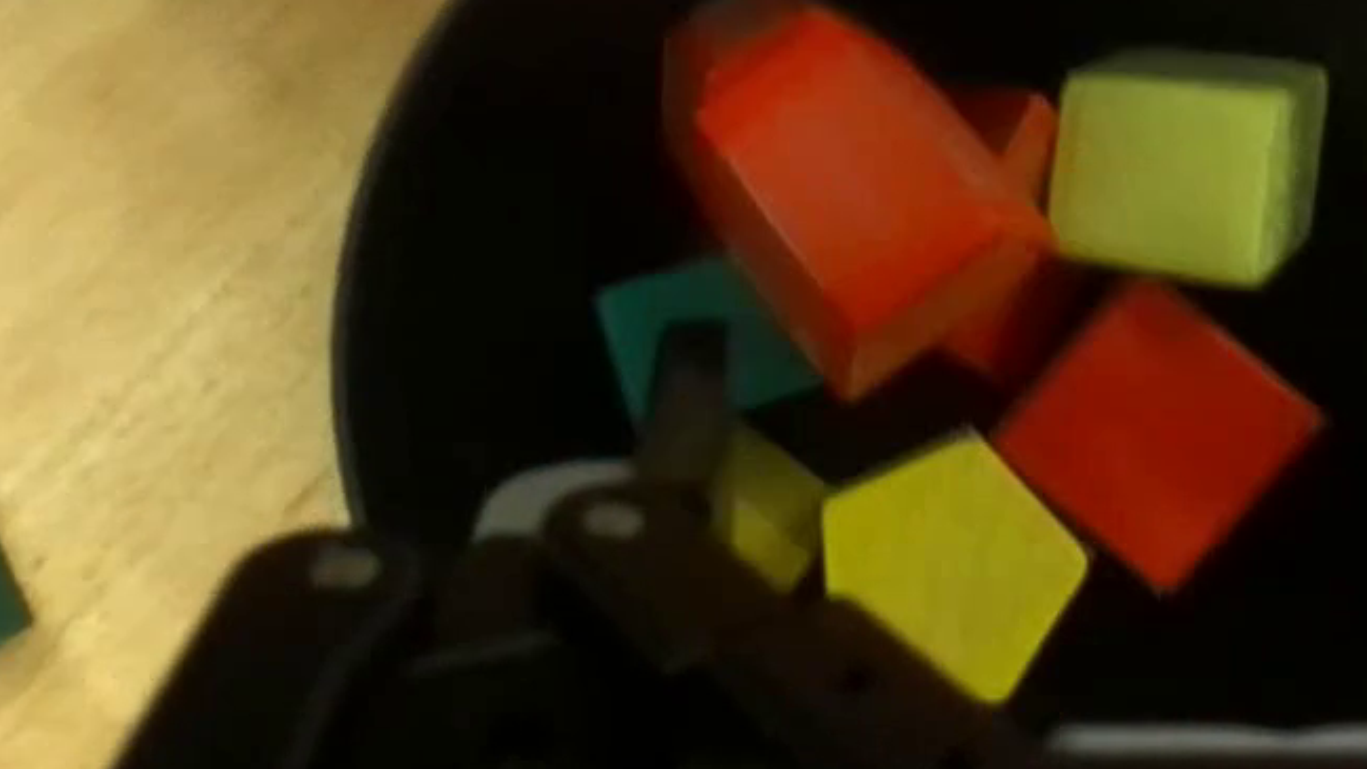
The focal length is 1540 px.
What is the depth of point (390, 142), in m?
0.211
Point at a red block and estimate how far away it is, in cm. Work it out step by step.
Position in the image: (1155, 432)
Edge pixels: (1062, 354), (1248, 509)
Span in pixels = sqrt((1248 - 1062)^2 + (509 - 354)^2) = 242 px
Actual span ≈ 3.7 cm
Depth = focal length * actual span / span in pixels = 1540 * 3.7 / 242 = 23.5 cm
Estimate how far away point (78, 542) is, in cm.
27.0
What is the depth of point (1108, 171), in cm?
23.6
